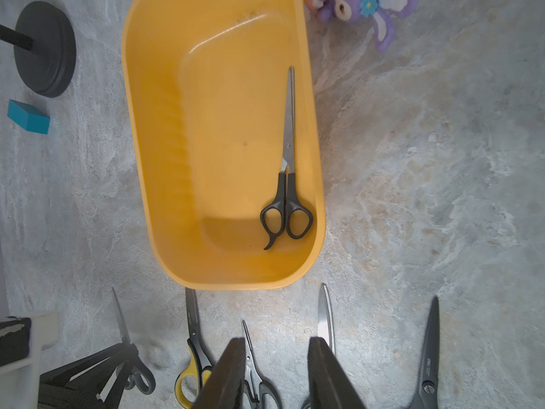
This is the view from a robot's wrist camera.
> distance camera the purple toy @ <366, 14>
18.6 cm.
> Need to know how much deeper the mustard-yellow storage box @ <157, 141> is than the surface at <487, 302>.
5.4 cm.
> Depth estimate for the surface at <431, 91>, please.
19.1 cm.
